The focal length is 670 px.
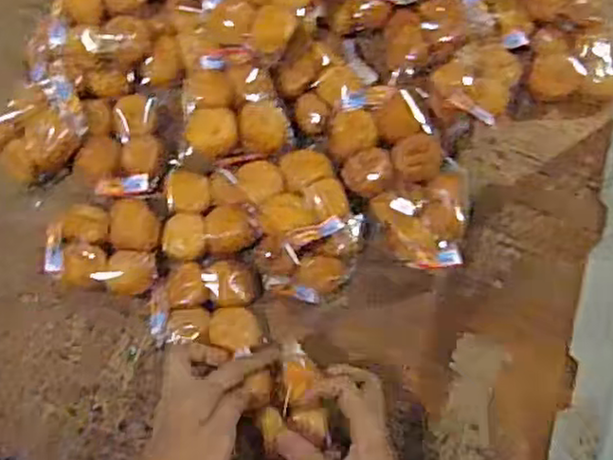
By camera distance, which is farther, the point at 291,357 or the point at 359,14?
the point at 359,14

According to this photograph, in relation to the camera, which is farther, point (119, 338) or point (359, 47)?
point (359, 47)

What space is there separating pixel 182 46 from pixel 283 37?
0.117m

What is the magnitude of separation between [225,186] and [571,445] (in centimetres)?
40.7

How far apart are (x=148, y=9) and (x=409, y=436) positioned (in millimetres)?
496

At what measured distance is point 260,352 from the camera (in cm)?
60.7

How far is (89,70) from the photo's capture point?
26.47 inches

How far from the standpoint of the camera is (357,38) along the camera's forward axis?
2.340ft

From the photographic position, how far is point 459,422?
0.652 metres

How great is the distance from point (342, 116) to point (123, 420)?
1.193ft

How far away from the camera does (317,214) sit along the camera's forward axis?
2.059 feet

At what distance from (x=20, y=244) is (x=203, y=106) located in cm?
23.3

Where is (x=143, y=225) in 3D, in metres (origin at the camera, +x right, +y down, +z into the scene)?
(-0.161, -0.005, 0.653)

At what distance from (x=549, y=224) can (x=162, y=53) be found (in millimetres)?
432

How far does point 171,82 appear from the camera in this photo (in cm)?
68.5

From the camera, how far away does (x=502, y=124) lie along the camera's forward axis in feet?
2.352

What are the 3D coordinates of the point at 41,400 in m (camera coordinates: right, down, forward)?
(-0.256, 0.164, 0.634)

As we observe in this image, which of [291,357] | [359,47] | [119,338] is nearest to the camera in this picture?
[291,357]

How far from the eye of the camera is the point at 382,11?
2.276 ft

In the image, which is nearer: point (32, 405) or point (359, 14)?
point (32, 405)

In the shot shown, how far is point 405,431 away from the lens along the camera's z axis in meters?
0.647

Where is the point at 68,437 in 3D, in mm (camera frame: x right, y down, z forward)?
(-226, 197, 626)

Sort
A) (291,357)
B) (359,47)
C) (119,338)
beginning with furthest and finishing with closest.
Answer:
(359,47) → (119,338) → (291,357)
